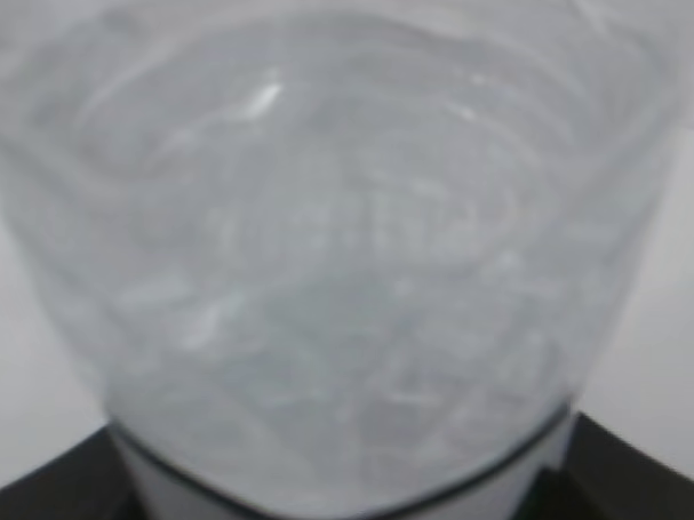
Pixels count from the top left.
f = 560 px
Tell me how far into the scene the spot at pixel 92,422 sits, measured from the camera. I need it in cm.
20.8 cm.
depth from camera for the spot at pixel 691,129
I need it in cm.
32.8 cm.
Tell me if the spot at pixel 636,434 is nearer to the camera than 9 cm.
No.
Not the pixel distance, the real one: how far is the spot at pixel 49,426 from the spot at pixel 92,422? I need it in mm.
15 mm.
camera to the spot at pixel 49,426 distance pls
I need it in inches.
8.2 in.
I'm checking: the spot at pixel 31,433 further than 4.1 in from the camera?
Yes.
